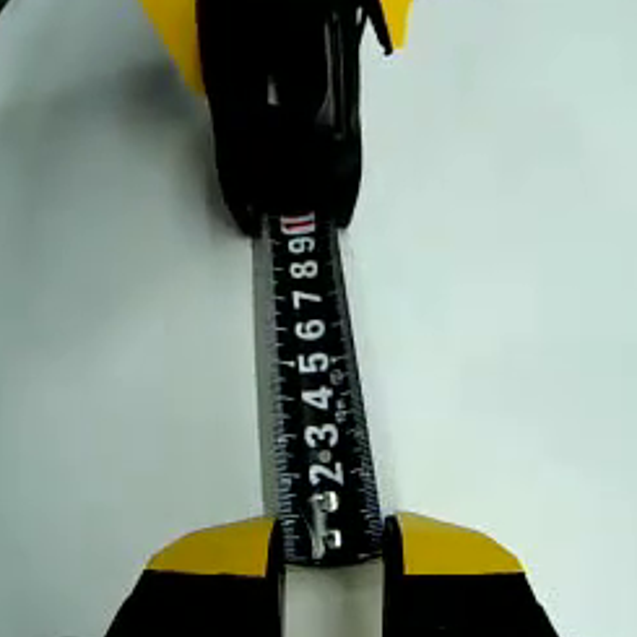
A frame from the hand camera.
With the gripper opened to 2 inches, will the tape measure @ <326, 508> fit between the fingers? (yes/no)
yes

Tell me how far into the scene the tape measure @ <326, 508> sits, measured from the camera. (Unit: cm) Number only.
11.7

